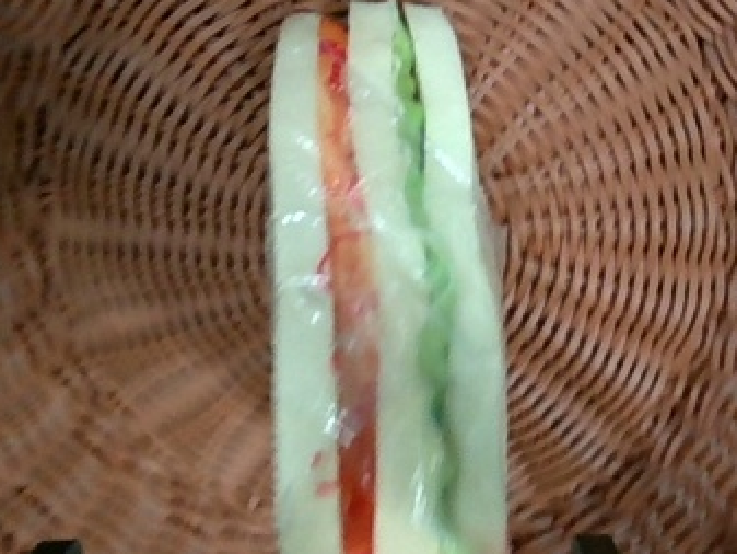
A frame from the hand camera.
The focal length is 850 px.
From the camera's viewpoint, the farther of the basket near 25,182 and the sandwich near 383,333 is the basket.
In the real scene, the sandwich near 383,333 and the surface at 211,14 are separated by 12.5 cm, point to point.
The straight-line distance between the surface at 648,75 and the basket near 25,182 is 19.3 cm.
By my estimate, the surface at 211,14 is 25.1 cm from the camera.
distance from the surface at 687,533 to the surface at 534,353 is roughly 7.0 cm
From the viewpoint of this photo, the surface at 648,75 is 24.2 cm away.
